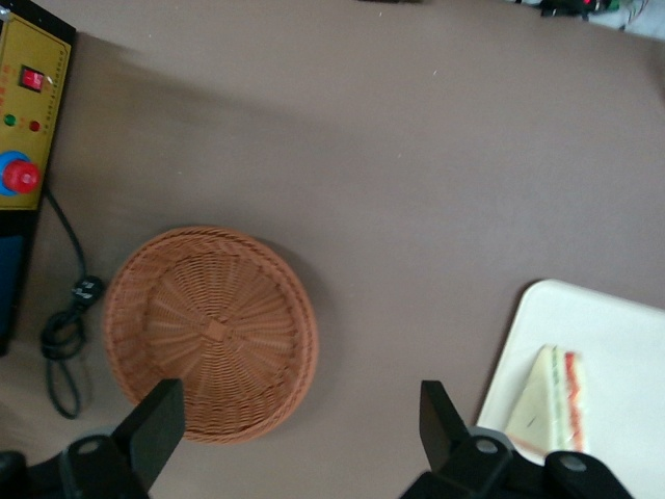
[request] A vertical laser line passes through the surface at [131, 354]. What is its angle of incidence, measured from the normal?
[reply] 59 deg.
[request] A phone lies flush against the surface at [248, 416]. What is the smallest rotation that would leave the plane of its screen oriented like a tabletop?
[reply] 52 deg.
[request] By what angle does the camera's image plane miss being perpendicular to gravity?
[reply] 8 deg.
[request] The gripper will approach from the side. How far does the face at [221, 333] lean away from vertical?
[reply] 89 deg.
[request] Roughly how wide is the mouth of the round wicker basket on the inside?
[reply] 270 millimetres.
